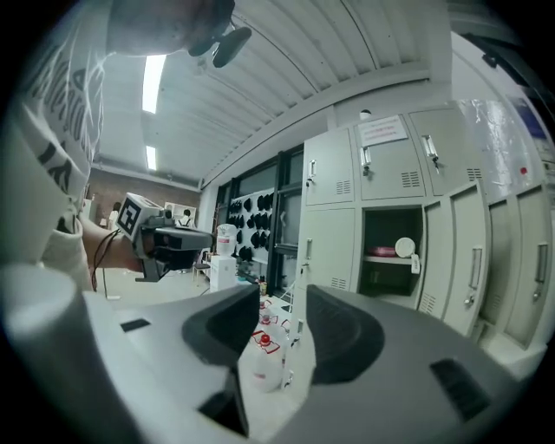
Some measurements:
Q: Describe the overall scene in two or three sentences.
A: A fisheye view shows a room with pale metal lockers on the right, some of them with their doors open. On the left, a person in a white patterned top has a dark device with a black-and-white marker at their hand. Dark gripper jaws fill the foreground, and long lights shine from the ceiling.
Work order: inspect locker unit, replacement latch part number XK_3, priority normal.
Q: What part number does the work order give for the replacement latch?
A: The replacement latch has part number XK_3.
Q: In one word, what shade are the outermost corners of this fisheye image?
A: Black
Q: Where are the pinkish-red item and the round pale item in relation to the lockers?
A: They are on a shelf inside an open locker compartment.
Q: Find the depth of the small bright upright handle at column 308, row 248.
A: 65 cm
